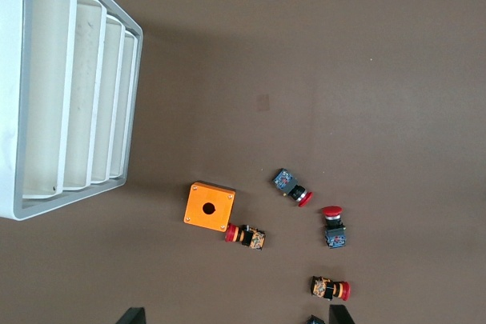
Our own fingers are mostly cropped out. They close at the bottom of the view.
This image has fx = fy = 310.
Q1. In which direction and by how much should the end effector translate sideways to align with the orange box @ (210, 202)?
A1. From here, 7.5cm to the left.

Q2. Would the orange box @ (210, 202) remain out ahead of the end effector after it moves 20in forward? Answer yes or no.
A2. no

